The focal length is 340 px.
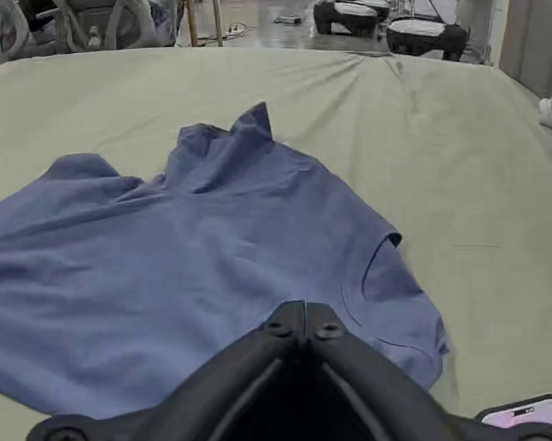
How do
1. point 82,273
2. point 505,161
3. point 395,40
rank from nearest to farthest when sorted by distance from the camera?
point 82,273 → point 505,161 → point 395,40

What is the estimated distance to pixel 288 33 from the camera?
345.3 centimetres

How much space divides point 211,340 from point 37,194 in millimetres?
325

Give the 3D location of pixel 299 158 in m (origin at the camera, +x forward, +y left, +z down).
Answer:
(0.429, -0.030, -0.078)

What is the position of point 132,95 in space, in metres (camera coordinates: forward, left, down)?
(0.670, 0.319, -0.259)

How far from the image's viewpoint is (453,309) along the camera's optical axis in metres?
0.277

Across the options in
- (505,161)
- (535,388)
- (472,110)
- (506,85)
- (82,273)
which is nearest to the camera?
(535,388)

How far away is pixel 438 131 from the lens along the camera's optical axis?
52.9 cm

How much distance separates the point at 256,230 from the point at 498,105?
63.1cm

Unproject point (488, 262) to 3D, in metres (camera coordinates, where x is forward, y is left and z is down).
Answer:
(0.310, -0.218, 0.053)

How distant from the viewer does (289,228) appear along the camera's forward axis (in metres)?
0.348

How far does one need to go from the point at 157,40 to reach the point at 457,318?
1636mm

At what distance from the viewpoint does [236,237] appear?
13.24 inches

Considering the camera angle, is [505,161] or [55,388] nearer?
[55,388]

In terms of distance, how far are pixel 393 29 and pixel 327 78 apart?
7.588ft

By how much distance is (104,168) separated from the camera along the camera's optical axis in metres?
0.438

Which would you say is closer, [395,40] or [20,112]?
[20,112]

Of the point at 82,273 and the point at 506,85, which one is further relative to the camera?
the point at 506,85

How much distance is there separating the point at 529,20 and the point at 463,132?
1.729 feet

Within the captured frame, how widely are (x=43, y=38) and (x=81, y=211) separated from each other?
70.66 inches

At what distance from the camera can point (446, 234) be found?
13.65 inches

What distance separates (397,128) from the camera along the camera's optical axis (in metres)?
0.534

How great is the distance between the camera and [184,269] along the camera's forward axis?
0.312 m
